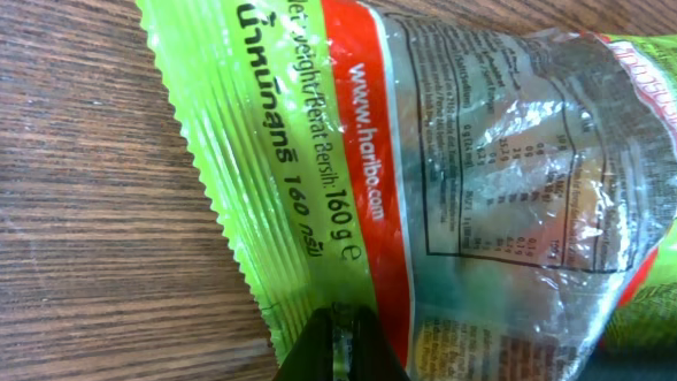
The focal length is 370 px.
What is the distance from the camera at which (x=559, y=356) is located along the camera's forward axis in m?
0.092

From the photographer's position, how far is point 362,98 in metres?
0.083

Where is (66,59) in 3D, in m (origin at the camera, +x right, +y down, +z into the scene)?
(-0.046, -0.022, 0.063)

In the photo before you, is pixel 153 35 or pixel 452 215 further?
pixel 452 215

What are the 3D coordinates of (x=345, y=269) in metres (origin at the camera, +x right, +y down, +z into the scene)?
(0.002, 0.020, 0.093)

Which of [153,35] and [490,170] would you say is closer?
[153,35]

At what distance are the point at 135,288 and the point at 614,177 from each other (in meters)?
0.113

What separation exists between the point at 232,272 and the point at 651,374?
112 mm

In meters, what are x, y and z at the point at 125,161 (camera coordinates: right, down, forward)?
(-0.040, -0.005, 0.071)

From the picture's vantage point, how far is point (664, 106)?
0.335 feet

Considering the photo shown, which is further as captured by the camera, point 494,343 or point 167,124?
point 494,343

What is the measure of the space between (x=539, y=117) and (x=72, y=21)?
9.9cm

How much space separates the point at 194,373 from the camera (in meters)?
0.089

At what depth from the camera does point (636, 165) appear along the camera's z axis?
92 mm

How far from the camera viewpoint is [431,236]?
0.301 feet

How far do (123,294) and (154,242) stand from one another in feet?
0.041

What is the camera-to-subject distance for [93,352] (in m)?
0.077

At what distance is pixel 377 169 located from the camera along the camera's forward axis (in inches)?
3.42

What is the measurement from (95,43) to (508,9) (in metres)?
0.100

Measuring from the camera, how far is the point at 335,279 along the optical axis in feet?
0.308

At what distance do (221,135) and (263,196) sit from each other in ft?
0.054
